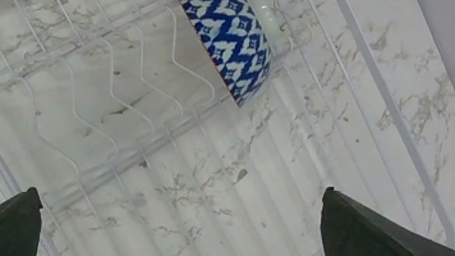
[request] After spinning the image half a turn, is the dish rack @ (36, 8) on the right-hand side?
[reply] Yes
[request] Would a gripper entering from the left border of the photo reach the dish rack @ (36, 8) sooner than one entering from the right border?
[reply] Yes
